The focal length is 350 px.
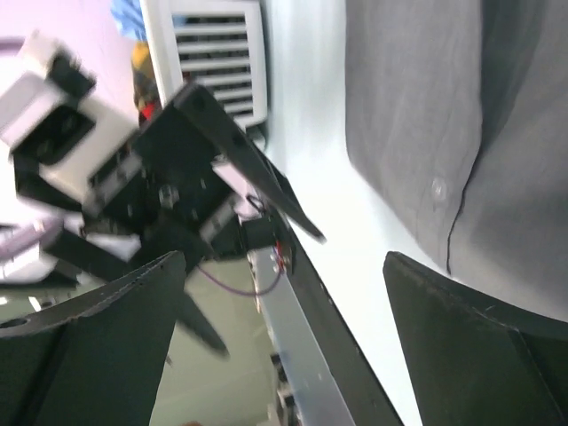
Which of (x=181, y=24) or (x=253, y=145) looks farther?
(x=181, y=24)

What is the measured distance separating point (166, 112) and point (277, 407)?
1.05 metres

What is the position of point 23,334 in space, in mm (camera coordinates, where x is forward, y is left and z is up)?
(61, 46, -22)

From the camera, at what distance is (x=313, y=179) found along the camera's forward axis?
0.45 metres

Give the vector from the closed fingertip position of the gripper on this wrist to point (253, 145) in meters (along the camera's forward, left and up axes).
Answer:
(0.081, 0.020, 0.061)

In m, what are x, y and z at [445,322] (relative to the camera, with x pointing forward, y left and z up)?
(0.093, -0.043, -0.030)

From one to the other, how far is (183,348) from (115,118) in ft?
5.49

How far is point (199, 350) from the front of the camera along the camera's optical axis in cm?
169.7

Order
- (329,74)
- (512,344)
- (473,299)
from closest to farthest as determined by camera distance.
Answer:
1. (512,344)
2. (473,299)
3. (329,74)

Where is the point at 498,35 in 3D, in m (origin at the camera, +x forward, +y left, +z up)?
(0.158, -0.098, 0.081)

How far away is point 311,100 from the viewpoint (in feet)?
1.33

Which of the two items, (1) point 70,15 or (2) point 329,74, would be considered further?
(1) point 70,15

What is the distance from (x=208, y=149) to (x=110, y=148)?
0.197ft

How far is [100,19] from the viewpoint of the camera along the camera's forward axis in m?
0.66

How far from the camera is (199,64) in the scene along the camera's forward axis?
480 mm

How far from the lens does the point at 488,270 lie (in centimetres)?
19.8

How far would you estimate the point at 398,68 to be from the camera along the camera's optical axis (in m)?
0.23

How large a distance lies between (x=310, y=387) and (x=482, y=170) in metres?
0.60

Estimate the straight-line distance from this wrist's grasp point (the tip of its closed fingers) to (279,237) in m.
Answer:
0.50

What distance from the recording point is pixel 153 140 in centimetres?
21.5

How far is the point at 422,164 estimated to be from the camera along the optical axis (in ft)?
0.77

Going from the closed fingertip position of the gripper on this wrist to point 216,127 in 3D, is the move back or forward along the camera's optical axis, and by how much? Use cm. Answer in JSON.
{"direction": "forward", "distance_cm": 6.9}

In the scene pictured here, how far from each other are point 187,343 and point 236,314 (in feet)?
0.88

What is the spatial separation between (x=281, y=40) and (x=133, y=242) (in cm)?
34.4

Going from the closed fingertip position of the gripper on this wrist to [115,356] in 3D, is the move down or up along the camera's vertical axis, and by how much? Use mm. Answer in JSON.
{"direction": "down", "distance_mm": 21}

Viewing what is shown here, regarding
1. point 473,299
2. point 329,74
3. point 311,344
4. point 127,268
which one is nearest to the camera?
point 473,299
